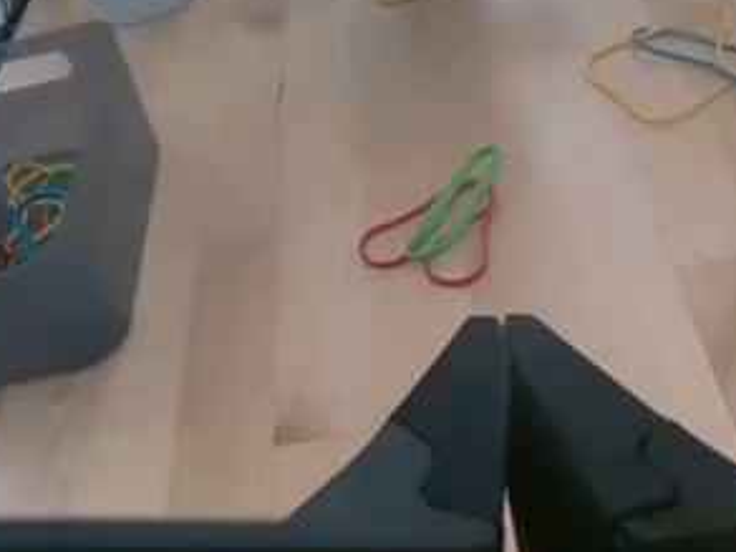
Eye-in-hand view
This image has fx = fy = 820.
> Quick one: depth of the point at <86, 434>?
15.0 in.
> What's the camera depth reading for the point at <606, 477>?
2.6 in.
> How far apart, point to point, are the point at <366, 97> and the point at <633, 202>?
7.2 in.
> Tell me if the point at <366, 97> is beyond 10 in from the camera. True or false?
True.
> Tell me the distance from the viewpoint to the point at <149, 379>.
15.5 in.
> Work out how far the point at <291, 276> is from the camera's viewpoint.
16.4 in.
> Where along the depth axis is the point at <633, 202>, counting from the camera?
15.6 in.
